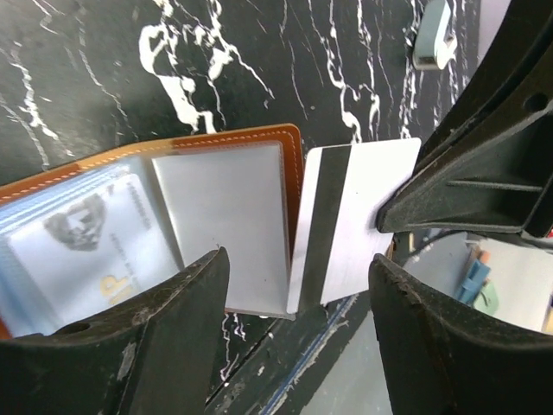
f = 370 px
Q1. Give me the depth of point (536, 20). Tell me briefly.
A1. Looking through the camera, point (536, 20) is about 15.1 cm away.

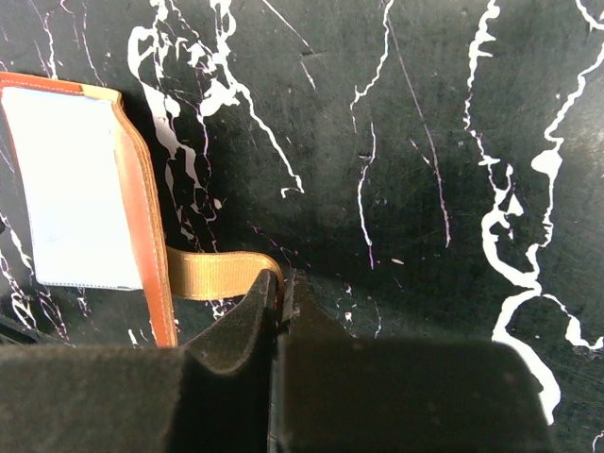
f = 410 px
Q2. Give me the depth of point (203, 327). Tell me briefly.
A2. Looking through the camera, point (203, 327) is about 22.2 cm away.

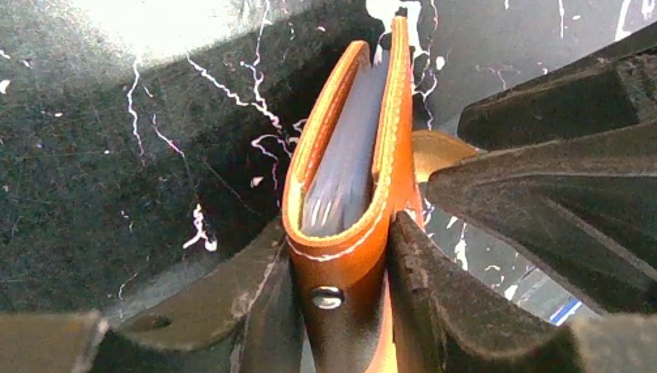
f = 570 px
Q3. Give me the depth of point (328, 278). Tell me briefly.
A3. Looking through the camera, point (328, 278) is about 10.5 cm away.

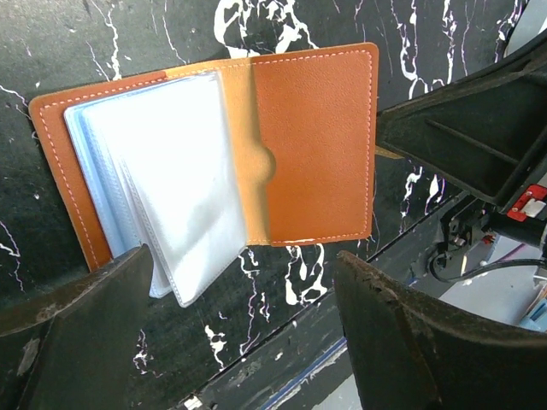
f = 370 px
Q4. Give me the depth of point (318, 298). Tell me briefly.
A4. Looking through the camera, point (318, 298) is about 29.5 cm away.

